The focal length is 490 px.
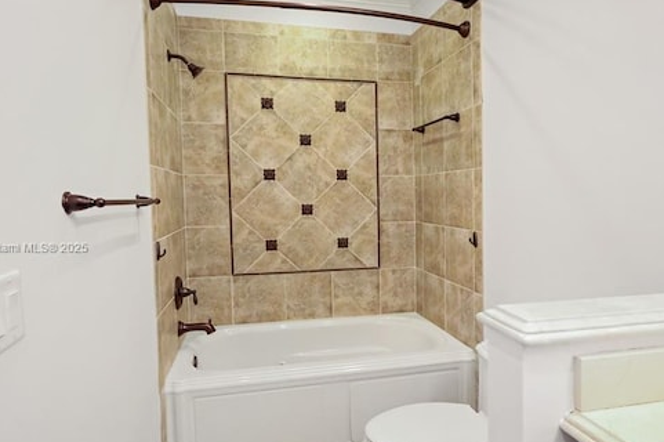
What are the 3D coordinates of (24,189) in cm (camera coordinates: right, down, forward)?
(-59, -6, 98)

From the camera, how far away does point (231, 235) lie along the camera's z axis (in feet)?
10.3

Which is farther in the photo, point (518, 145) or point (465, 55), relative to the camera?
point (465, 55)

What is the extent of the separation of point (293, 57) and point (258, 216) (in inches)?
40.3

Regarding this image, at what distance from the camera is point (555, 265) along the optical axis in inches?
74.2

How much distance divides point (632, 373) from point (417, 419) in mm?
1045

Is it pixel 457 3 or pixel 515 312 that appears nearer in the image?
pixel 515 312

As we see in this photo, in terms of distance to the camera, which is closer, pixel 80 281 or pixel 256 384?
pixel 80 281

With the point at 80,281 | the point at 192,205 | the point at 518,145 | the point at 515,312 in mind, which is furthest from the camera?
the point at 192,205

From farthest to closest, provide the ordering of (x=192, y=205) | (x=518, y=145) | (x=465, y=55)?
1. (x=192, y=205)
2. (x=465, y=55)
3. (x=518, y=145)

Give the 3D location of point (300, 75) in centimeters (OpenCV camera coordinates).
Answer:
(-20, -92, 320)

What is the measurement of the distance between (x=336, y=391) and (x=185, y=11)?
2356 mm

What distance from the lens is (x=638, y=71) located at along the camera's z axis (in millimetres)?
1469

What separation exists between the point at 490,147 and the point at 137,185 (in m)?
1.57

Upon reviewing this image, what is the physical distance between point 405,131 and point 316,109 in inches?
24.1

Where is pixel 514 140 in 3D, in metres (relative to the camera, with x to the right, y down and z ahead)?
(0.80, -0.35, 2.16)

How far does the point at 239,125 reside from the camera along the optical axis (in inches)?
124

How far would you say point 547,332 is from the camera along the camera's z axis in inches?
35.4

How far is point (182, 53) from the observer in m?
3.06

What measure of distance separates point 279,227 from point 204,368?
3.19ft

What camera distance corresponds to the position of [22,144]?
98 cm

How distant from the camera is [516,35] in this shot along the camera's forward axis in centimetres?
213

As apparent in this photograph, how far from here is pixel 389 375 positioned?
2426mm
